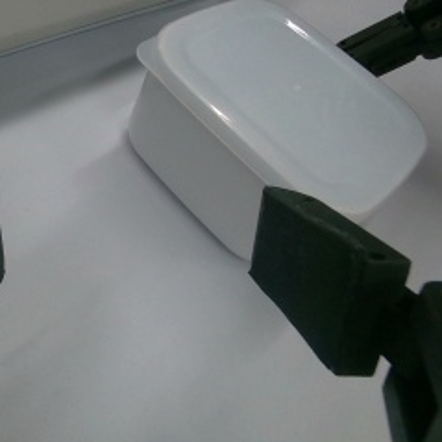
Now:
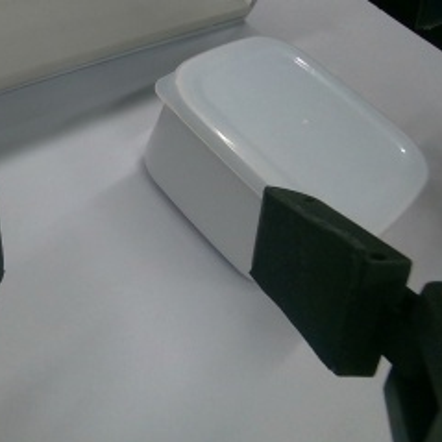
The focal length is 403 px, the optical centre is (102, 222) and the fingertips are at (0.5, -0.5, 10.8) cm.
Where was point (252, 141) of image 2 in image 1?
[244, 111]
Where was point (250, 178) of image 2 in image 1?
[245, 154]
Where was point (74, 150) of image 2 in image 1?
[54, 124]
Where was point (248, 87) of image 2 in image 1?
[238, 53]
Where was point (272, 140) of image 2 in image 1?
[265, 110]
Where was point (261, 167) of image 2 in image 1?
[254, 139]
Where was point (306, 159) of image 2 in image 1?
[301, 130]
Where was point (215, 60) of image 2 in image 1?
[201, 22]
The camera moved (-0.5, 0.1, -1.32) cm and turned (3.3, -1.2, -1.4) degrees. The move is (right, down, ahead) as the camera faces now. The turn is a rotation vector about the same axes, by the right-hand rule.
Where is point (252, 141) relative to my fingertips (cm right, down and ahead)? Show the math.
Match in image 1: (244, 111)
Lens distortion: small
Corrected for the turn = (244, 111) rotated by (-3.3, 1.2, 1.4) degrees = (254, 138)
Disparity in y = 138 - 141 = -3 px, too small to triangulate
Estimated depth ~ 18.8 cm
Right of the camera = (x - centre x) * depth / focal length = (252 - 102) * 18.8 / 403 = 7.0 cm
Down from the camera = (y - centre y) * depth / focal length = (141 - 222) * 18.8 / 403 = -3.8 cm
Offset = (right, down, depth) - fingertips = (7.0, -3.8, 18.8) - (0.5, -0.5, 10.8) = (6.5, -3.3, 8.0) cm
Between the fingers? no
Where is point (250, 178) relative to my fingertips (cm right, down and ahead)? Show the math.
Match in image 1: (245, 154)
Lens distortion: small
Corrected for the turn = (245, 154) rotated by (-3.3, 1.2, 1.4) degrees = (255, 181)
Disparity in x = 255 - 250 = 5 px, too small to triangulate
Estimated depth ~ 18.1 cm
Right of the camera = (x - centre x) * depth / focal length = (250 - 102) * 18.1 / 403 = 6.6 cm
Down from the camera = (y - centre y) * depth / focal length = (178 - 222) * 18.1 / 403 = -2.0 cm
Offset = (right, down, depth) - fingertips = (6.6, -2.0, 18.1) - (0.5, -0.5, 10.8) = (6.1, -1.5, 7.3) cm
Between the fingers? no
